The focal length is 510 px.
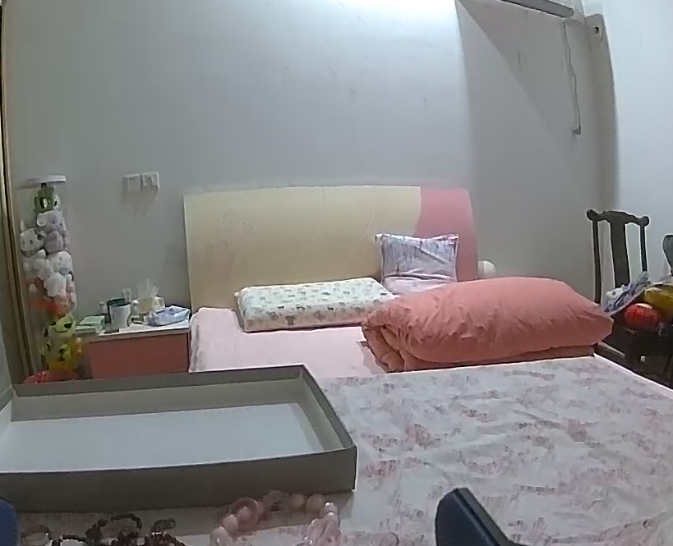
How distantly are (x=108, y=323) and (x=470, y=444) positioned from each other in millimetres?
2000

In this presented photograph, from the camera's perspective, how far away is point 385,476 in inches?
14.16

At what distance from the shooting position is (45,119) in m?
2.110

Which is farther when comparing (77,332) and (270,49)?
(270,49)

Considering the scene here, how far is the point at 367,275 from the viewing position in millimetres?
2495

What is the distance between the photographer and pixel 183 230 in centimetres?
234.1

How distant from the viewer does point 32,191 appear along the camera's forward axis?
2.043m

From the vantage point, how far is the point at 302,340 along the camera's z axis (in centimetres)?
182.9

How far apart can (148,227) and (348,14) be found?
60.57 inches

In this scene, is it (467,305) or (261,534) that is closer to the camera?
(261,534)

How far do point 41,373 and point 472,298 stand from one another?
1803 mm

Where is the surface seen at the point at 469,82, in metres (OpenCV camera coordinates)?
(0.787, -1.086, 2.667)

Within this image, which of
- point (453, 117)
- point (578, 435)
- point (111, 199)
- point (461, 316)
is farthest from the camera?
point (453, 117)

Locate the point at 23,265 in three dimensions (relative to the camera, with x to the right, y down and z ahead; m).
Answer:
(-1.454, -0.080, 2.055)

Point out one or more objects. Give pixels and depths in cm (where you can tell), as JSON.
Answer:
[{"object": "shallow grey tray", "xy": [140, 479], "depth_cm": 29.5}, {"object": "chunky pink bead bracelet", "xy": [281, 535]}, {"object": "black bead bracelet", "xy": [89, 539]}, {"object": "pink floral tablecloth", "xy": [518, 479], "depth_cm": 34.8}]

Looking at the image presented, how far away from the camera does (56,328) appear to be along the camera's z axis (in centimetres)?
200.7

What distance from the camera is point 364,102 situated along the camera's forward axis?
251.8 cm

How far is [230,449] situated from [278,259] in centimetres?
201.1
